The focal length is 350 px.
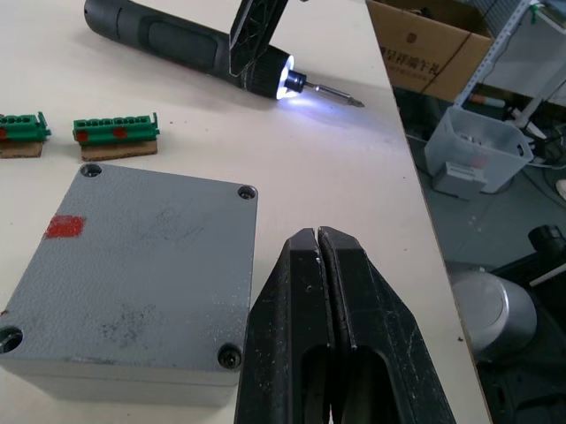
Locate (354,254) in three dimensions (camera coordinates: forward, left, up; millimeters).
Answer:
(76, -15, -10)

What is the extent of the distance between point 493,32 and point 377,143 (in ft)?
3.813

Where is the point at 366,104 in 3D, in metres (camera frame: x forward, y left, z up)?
(0.311, -0.074, 0.095)

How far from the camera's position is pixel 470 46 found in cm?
110.1

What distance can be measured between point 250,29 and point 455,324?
21.3cm

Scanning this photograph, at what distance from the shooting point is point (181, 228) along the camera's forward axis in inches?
5.03

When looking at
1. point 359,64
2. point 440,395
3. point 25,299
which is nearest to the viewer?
point 440,395

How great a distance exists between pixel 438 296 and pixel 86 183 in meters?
0.189

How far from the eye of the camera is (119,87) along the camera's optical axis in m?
0.260

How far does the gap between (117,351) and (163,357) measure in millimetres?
13

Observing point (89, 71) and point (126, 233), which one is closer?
point (126, 233)

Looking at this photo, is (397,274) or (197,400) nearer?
(197,400)

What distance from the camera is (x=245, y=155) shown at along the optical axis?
9.52 inches

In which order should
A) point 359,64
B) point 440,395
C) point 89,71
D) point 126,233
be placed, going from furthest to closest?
point 359,64
point 89,71
point 126,233
point 440,395

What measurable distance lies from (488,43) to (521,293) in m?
1.055

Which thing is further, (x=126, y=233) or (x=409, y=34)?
(x=409, y=34)

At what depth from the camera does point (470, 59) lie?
1.133m

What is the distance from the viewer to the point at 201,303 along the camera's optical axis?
111 millimetres

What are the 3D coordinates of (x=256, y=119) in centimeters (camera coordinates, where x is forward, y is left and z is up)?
(26.9, 2.1, 7.0)

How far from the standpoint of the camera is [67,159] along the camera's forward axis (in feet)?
0.692

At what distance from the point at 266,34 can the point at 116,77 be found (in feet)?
0.411

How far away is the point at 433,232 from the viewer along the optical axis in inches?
9.15

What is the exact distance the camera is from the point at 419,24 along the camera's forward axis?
107.4cm
